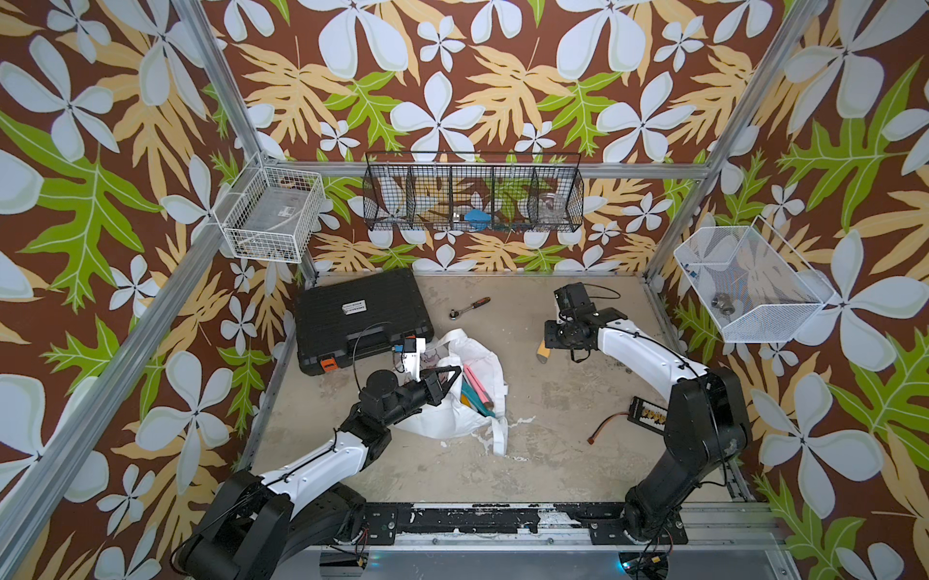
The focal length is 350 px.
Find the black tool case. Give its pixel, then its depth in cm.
(341, 321), 102.2 cm
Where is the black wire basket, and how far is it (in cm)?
(412, 199), 100.5 cm
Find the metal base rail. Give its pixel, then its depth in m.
(412, 524), 0.765 m
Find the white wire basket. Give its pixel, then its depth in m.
(272, 212), 0.865 m
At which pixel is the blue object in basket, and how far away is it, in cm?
(479, 219), 96.1 cm
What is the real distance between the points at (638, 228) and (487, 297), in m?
0.53
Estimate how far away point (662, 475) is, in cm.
58.6
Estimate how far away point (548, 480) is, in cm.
82.2
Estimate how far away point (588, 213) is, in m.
1.08
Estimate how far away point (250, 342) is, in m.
0.91
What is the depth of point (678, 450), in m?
0.50
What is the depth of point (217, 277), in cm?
79.2
